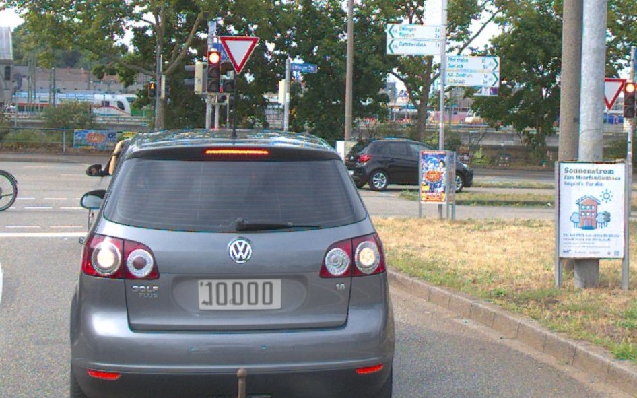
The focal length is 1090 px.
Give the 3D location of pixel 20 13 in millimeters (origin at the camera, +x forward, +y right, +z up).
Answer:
(42411, -11680, 6940)

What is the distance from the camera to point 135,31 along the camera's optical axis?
45.6 m

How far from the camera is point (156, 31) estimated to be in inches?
1781

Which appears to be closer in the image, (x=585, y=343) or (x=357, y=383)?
(x=357, y=383)

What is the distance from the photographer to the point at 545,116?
54.0 m

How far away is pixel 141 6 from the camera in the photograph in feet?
160

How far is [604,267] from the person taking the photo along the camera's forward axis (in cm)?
1228

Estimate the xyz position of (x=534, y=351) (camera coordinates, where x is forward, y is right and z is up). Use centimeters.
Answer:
(810, 160, -108)

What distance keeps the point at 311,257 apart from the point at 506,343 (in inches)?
138

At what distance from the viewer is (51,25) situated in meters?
42.0

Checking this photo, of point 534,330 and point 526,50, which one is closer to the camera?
point 534,330

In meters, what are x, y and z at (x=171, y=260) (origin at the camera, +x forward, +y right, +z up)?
(5.27, -0.71, -0.28)

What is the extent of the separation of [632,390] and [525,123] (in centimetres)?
4626

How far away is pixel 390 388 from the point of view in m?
5.51

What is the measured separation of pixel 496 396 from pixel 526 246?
8409mm

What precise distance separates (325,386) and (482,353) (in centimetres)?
283

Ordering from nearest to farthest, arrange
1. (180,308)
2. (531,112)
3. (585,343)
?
1. (180,308)
2. (585,343)
3. (531,112)

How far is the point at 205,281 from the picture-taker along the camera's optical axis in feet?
17.9

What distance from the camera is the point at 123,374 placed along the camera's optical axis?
5323 mm

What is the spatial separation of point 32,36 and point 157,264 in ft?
132

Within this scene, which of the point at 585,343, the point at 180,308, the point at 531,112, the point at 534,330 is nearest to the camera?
the point at 180,308

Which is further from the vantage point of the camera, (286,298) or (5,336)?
(5,336)

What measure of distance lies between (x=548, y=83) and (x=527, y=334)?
4287cm
